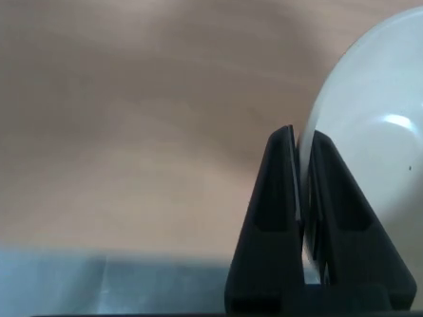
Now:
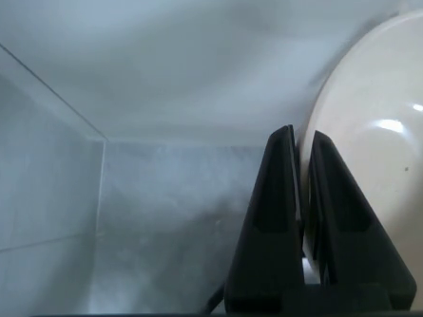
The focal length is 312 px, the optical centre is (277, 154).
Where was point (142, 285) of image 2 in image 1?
out of view
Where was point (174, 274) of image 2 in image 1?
out of view
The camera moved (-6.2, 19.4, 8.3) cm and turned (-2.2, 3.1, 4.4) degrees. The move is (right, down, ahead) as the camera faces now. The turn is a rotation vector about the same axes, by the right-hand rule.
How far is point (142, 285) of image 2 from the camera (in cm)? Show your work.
Same point in image 1: out of view, so can't triangulate
Depth ≈ 78.7 cm
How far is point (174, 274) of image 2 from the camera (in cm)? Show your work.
Same point in image 1: out of view, so can't triangulate
Depth ≈ 81.0 cm
